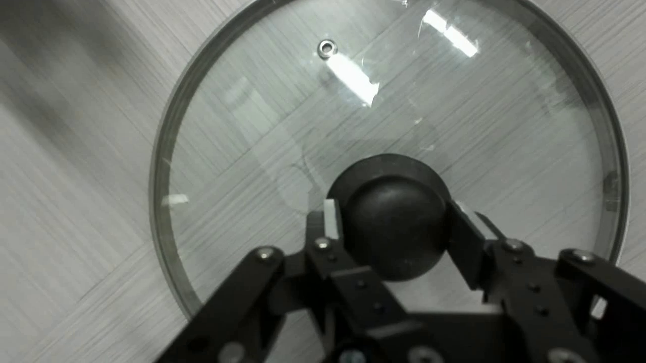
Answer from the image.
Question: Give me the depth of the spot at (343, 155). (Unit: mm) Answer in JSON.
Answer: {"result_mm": 202}

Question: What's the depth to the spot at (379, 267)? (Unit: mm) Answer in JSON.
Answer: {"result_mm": 158}

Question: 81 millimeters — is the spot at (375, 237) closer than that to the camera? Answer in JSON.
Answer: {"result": false}

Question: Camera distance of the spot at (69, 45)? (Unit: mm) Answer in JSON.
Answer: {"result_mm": 202}

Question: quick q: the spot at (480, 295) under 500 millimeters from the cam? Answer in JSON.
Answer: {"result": true}

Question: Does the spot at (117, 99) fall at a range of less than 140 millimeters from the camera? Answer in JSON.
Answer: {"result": false}

